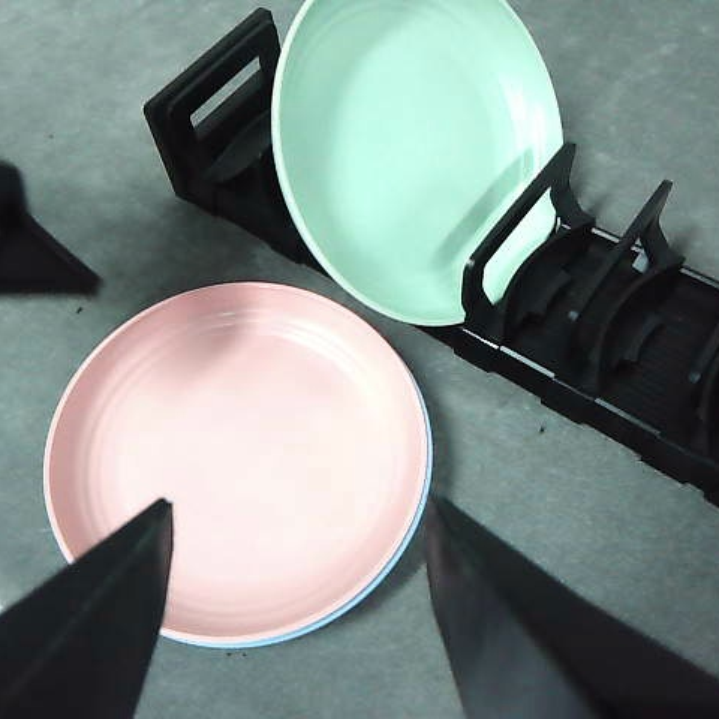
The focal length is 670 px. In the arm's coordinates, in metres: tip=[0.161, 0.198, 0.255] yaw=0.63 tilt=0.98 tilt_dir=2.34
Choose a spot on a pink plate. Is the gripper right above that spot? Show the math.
Pink plate: at (240, 457)
Spot straight below the gripper: (389, 701)
Error right in the image ~ -0.074 m
Error up in the image ~ 0.122 m
Image right, in the arm's axes = (cos(yaw), sin(yaw)) = (cos(0.63), sin(0.63)) = (0.808, 0.589)
Image up, in the arm's axes = (-sin(yaw), cos(yaw)) = (-0.589, 0.808)
Move = error right * image right + error up * image up = -0.074 * (0.808, 0.589) + 0.122 * (-0.589, 0.808) = (-0.132, 0.055) m
Goal = tip + move = (0.161, 0.198) + (-0.132, 0.055) = (0.029, 0.253) m
Distance to move = sqrt((-0.132)**2 + 0.055**2) = 0.143 m
Lined up (within 0.02 m)? 0.143 >= 0.02, so no
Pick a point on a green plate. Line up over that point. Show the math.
Green plate: at (411, 143)
Spot straight below the gripper: (389, 701)
Error right in the image ~ 0.037 m
Error up in the image ~ 0.277 m
Image right, in the arm's axes = (cos(yaw), sin(yaw)) = (cos(0.63), sin(0.63)) = (0.808, 0.589)
Image up, in the arm's axes = (-sin(yaw), cos(yaw)) = (-0.589, 0.808)
Move = error right * image right + error up * image up = 0.037 * (0.808, 0.589) + 0.277 * (-0.589, 0.808) = (-0.133, 0.246) m
Goal = tip + move = (0.161, 0.198) + (-0.133, 0.246) = (0.028, 0.444) m
Distance to move = sqrt((-0.133)**2 + 0.246**2) = 0.280 m
Lined up already (within 0.02 m)? 0.280 >= 0.02, so no
